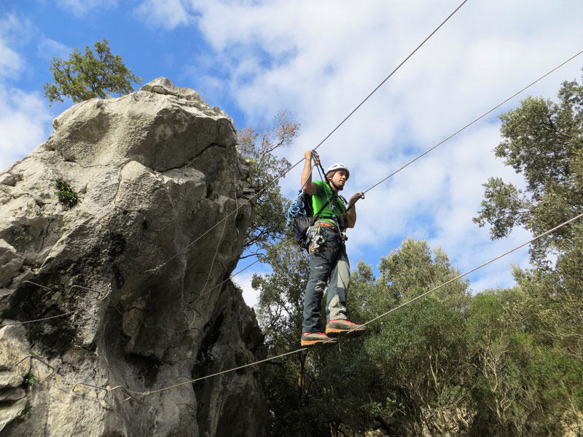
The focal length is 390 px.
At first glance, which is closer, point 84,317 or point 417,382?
point 84,317

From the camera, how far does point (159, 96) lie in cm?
849

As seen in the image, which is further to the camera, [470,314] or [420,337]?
[470,314]

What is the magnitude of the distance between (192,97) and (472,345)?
625 inches

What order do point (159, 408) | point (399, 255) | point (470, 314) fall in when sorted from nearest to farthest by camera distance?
1. point (159, 408)
2. point (470, 314)
3. point (399, 255)

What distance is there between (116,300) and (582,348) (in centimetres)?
1677

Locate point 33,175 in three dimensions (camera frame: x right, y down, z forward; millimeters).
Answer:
(-4654, -768, 7070)

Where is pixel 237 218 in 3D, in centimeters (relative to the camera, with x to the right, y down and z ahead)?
(-152, -1, 1116)

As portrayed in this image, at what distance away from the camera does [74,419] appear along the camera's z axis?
17.1 feet

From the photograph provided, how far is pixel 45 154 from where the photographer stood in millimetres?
7562

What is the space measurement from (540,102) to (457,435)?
47.7ft

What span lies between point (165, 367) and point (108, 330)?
1621 mm

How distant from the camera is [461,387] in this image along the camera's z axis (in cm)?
1688

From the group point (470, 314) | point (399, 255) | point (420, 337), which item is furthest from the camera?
point (399, 255)

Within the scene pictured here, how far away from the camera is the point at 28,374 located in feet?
17.4

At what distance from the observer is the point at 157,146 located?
8102 millimetres

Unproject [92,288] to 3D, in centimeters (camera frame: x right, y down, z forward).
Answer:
(-328, 115, 646)

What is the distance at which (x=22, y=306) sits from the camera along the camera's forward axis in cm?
590

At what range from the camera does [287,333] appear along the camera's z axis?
20984 millimetres

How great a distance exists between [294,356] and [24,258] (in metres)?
16.6

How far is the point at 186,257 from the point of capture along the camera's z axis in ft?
28.0

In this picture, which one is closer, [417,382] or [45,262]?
[45,262]

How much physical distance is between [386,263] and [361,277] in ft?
26.4
